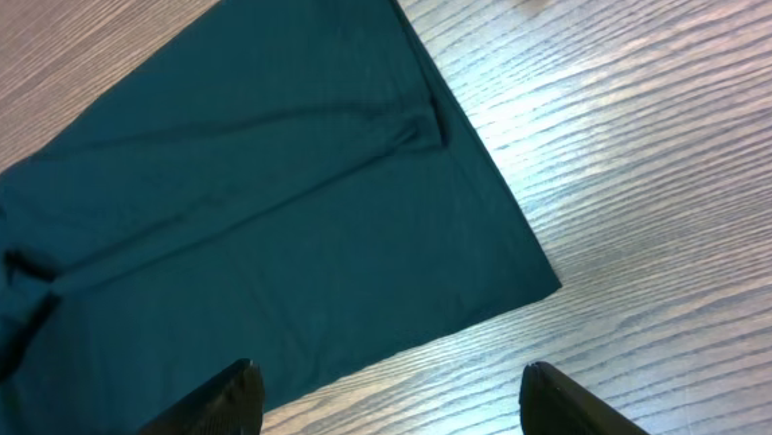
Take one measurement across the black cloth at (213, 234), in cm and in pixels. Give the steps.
True span ≈ 31.7 cm
Opposite edges: (144, 64), (282, 403)
Apparent span = √((282 − 144)² + (403 − 64)²) = 366 px
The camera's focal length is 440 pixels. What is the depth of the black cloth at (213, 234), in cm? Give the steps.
Distance from the camera = focal length × true span / apparent span = 440 × 31.7 / 366 = 38.1 cm
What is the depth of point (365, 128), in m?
0.326
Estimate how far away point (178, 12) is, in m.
0.371
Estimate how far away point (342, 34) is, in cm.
32.7
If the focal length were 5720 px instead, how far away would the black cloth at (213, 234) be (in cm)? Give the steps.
Distance from the camera = focal length × true span / apparent span = 5720 × 31.7 / 366 = 495.4 cm
